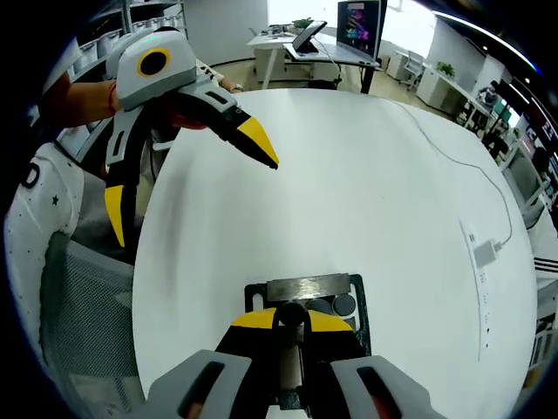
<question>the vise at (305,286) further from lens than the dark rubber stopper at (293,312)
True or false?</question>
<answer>true</answer>
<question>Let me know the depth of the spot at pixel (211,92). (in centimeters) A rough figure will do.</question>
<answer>around 13cm</answer>
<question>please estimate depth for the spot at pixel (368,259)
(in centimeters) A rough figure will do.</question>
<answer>around 22cm</answer>
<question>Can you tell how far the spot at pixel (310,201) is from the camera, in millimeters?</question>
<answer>around 253mm</answer>
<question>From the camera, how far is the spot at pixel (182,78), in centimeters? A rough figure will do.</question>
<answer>around 11cm</answer>
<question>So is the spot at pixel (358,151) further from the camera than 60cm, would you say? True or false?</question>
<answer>false</answer>
